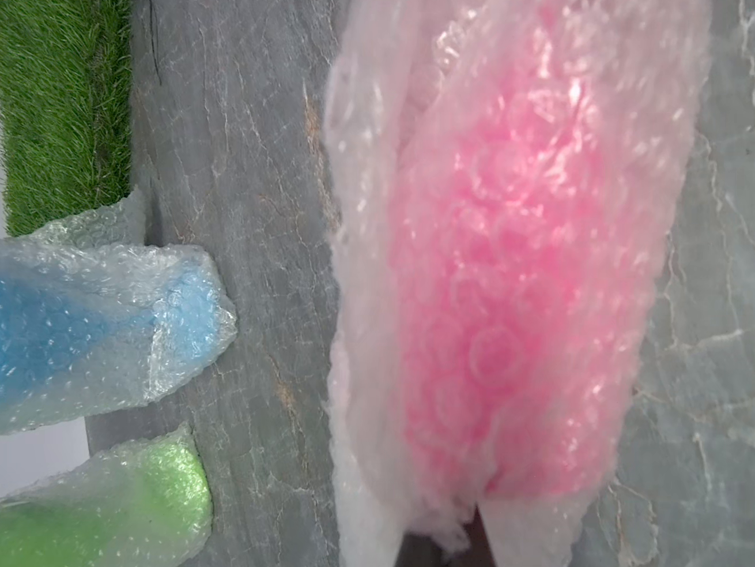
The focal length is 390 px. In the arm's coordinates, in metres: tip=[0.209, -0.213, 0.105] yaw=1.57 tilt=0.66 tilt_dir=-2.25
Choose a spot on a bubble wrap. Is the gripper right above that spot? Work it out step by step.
Bubble wrap: at (41, 564)
Spot straight below the gripper: (543, 392)
Offset right in the image ≈ -0.253 m
Offset up in the image ≈ -0.105 m
Image right, in the arm's axes = (cos(yaw), sin(yaw)) = (cos(1.57), sin(1.57)) = (0.001, 1.000)
Image up, in the arm's axes = (-sin(yaw), cos(yaw)) = (-1.000, 0.001)
Move = offset right · image right + offset up · image up = -0.253 · (0.001, 1.000) + (-0.105) · (-1.000, 0.001) = (0.105, -0.253) m
Goal = tip + move = (0.209, -0.213) + (0.105, -0.253) = (0.314, -0.466) m
Distance to move = √(0.105² + (-0.253)²) = 0.274 m
Lined up (within 0.02 m)? 0.274 ≥ 0.02, so no
